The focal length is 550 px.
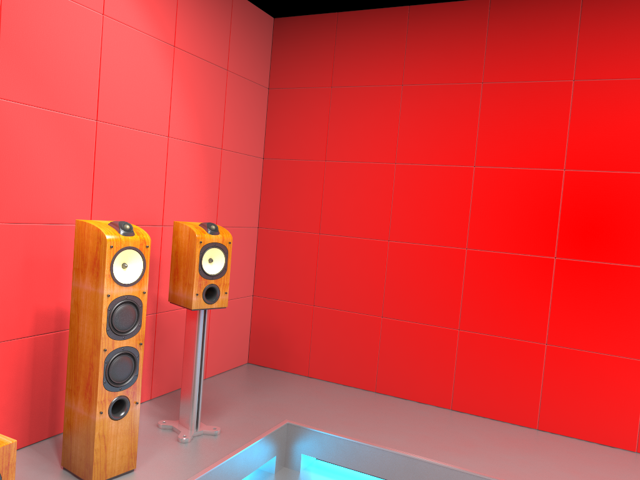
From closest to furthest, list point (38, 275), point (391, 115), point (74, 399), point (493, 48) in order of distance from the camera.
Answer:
1. point (74, 399)
2. point (38, 275)
3. point (493, 48)
4. point (391, 115)

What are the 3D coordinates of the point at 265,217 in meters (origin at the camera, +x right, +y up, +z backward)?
(-0.39, 0.16, -4.00)

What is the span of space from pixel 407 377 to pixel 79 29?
2.67 meters

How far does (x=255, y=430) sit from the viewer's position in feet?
9.42

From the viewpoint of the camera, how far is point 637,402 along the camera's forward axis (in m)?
2.98

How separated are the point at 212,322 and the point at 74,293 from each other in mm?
1441

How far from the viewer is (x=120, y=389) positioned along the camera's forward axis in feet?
7.34

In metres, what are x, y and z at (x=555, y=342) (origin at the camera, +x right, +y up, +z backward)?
(1.34, -0.58, -3.15)

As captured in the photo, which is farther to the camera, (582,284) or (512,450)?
(582,284)

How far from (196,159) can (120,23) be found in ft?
2.86

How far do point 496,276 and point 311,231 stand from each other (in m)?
1.26

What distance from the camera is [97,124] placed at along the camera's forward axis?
2.66m

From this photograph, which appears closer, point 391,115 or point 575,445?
point 575,445

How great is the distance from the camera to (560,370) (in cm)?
314

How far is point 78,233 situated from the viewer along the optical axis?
2245 millimetres

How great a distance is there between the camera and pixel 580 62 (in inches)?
121

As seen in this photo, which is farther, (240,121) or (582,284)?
(240,121)

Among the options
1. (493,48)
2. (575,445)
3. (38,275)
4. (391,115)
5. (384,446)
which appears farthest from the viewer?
(391,115)

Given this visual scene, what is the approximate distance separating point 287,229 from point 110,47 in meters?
1.69

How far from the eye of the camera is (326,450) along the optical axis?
9.55 ft

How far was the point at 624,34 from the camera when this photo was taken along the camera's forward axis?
299cm

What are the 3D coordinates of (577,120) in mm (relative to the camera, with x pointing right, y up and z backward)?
(1438, 668, -3092)

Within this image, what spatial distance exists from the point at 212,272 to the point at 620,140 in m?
2.28
